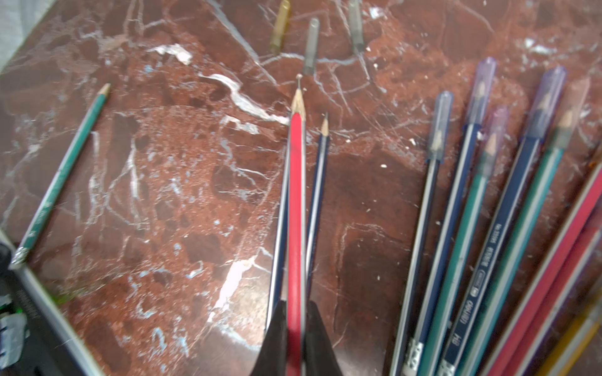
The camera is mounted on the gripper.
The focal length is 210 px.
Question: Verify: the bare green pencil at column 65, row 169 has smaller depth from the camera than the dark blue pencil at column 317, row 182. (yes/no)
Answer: No.

